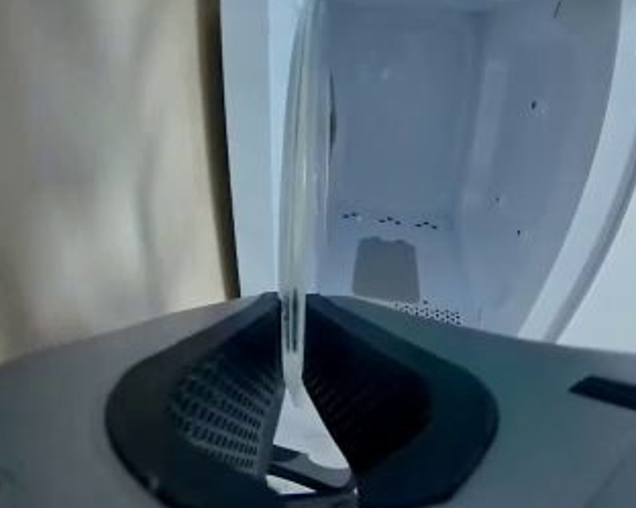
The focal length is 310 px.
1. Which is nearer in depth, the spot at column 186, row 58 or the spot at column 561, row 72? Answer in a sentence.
The spot at column 186, row 58 is the nearer one.
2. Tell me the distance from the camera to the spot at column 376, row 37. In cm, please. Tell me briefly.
Looks like 29.9 centimeters.
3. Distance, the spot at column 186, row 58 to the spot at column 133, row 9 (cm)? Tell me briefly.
Approximately 4.4 centimeters.
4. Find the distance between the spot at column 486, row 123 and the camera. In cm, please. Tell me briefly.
Estimated at 30.9 centimeters.
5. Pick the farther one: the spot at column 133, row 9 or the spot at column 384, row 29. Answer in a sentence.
The spot at column 384, row 29 is further.
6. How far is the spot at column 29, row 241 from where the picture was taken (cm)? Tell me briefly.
7.9 centimeters.
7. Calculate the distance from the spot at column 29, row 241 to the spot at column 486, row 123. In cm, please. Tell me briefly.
Somewhere around 39.6 centimeters.
